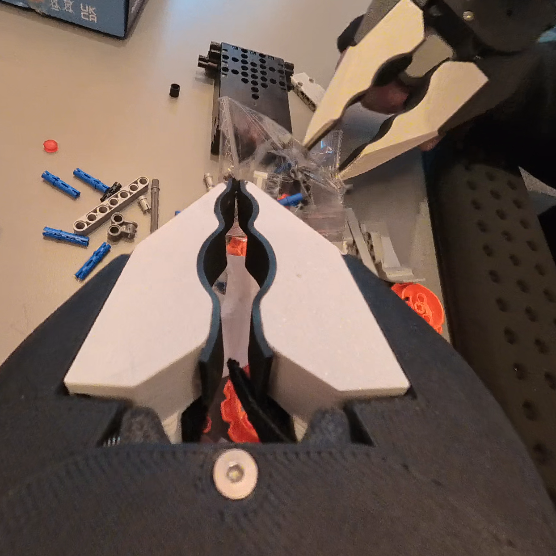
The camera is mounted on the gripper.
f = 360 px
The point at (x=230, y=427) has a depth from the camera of 17.7 centimeters.
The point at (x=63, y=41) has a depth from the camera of 24.0 centimeters.
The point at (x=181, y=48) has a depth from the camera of 28.4 centimeters.
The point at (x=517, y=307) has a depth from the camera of 27.2 centimeters.
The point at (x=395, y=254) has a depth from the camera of 28.0 centimeters.
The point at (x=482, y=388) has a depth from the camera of 7.2 centimeters.
